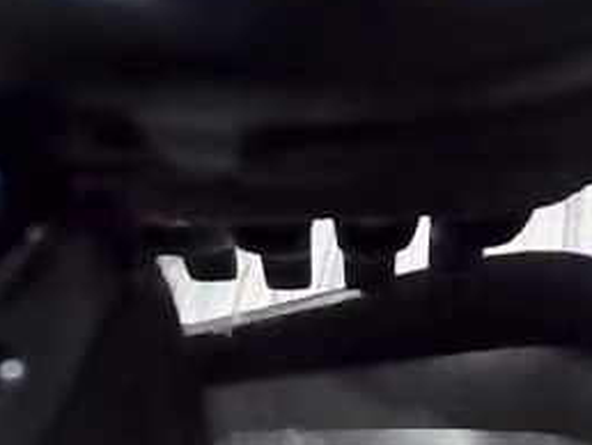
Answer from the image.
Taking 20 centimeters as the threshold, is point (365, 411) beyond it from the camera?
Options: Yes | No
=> No
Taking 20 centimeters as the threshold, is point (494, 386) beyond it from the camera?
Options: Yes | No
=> No
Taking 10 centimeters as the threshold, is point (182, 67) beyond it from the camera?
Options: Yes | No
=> No
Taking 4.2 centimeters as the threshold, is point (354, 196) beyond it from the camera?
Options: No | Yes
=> Yes
